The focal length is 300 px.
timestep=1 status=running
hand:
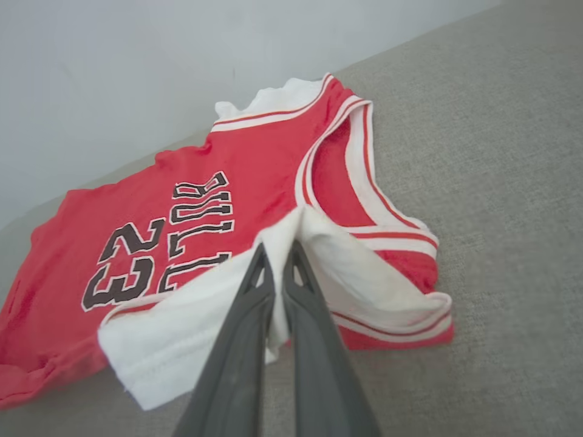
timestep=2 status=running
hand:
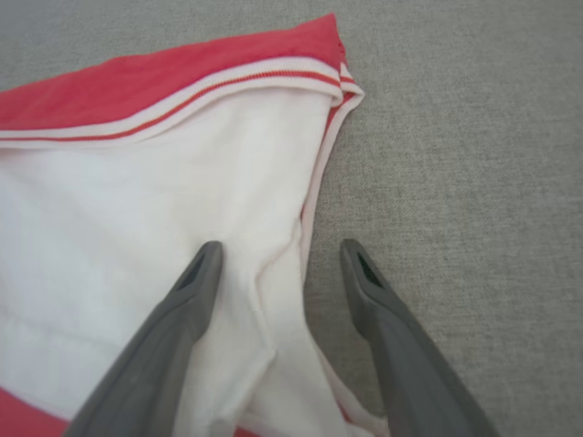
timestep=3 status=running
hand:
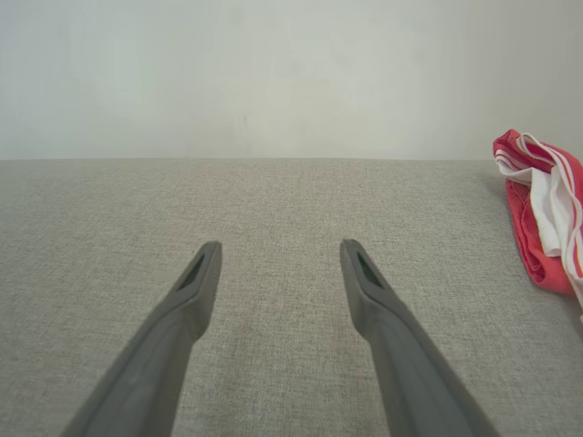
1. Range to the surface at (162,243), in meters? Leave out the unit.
0.206
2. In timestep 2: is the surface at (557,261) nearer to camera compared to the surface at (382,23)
yep
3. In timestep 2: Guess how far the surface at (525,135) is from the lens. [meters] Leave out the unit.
0.116
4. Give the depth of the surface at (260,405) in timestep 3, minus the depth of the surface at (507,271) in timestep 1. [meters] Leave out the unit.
-0.027
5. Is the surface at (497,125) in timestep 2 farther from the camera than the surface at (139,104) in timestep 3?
nope
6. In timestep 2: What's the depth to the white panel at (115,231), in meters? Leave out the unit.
0.110
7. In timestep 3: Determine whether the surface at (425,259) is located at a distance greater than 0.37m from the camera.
nope
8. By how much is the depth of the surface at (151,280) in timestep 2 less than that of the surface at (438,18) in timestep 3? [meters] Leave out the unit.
0.279
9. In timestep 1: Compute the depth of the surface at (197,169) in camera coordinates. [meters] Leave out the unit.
0.322
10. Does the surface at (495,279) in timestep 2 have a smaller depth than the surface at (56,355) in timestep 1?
yep
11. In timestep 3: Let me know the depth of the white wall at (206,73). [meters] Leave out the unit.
0.450
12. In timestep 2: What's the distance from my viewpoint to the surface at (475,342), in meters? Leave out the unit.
0.086
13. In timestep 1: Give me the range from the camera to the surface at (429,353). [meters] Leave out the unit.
0.140
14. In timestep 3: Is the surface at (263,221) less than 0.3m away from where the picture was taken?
yep
